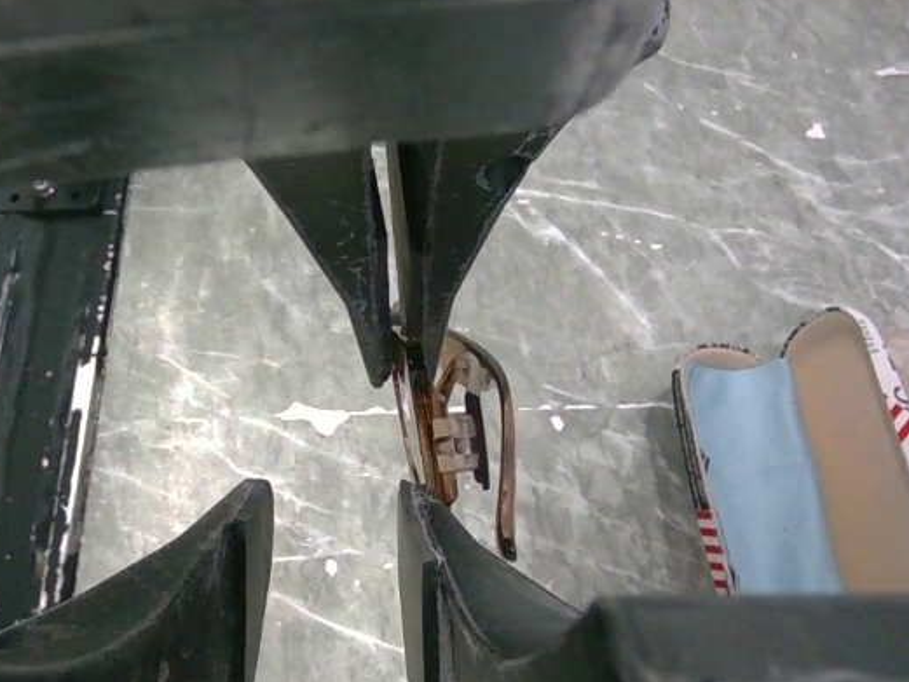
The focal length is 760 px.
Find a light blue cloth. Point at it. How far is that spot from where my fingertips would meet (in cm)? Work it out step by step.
Where the fingertips would meet: pixel (335, 501), depth ≈ 14.9 cm
Light blue cloth: pixel (744, 400), depth ≈ 38.9 cm
Ahead = object depth − fingertip depth = 38.9 − 14.9 = 24.0 cm
Right of the fingertips ≈ 20.2 cm
Down from the fingertips ≈ -2.2 cm
Distance = √(ahead² + right² + down²) = √(24.0² + 20.2² + (-2.2)²) = 31.4 cm
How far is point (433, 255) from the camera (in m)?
0.137
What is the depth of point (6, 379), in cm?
43.9
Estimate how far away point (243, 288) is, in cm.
45.4
